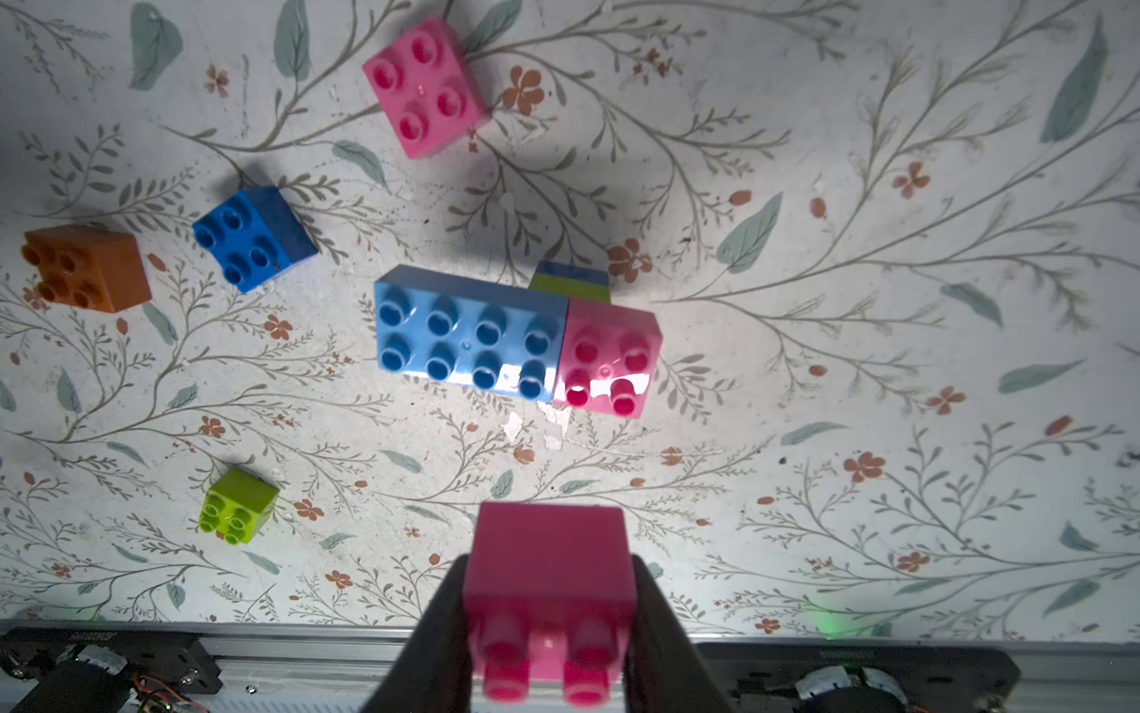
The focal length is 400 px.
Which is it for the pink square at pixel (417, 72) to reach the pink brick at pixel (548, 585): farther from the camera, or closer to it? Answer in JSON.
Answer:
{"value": "closer"}
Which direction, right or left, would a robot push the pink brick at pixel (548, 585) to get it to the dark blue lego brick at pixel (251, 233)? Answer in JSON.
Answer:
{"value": "left"}
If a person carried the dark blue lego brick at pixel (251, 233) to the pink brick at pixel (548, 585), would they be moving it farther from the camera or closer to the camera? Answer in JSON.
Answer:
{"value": "closer"}
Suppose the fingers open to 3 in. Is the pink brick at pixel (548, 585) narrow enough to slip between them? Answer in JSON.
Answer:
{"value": true}
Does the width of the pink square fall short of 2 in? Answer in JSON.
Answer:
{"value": true}
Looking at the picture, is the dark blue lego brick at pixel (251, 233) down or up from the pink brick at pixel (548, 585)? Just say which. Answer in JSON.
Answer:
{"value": "up"}
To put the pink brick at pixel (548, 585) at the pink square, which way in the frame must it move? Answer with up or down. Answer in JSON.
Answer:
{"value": "up"}
